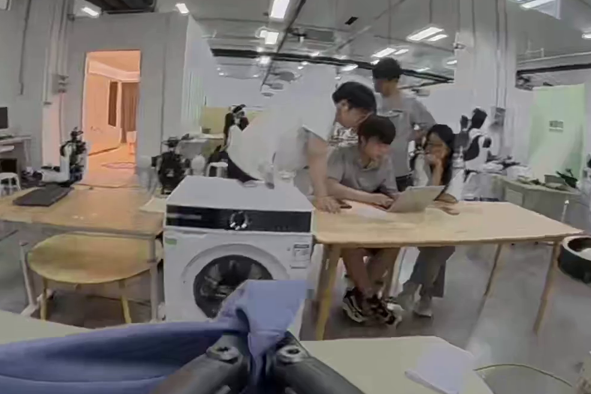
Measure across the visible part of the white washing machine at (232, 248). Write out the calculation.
Physical size ≈ 57.9 cm
Opposite edges: (164, 247), (310, 250)
Size in the image = √((310 − 164)² + (250 − 247)²) = 146 px
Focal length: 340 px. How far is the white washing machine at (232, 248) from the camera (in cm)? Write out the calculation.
Distance = focal length × physical size / size in the image = 340 × 57.9 / 146 = 134.8 cm
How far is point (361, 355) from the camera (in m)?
0.840
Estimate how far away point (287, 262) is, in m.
1.336
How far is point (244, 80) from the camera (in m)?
8.080
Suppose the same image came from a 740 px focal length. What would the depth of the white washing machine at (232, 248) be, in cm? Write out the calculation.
Distance = focal length × physical size / size in the image = 740 × 57.9 / 146 = 293.5 cm
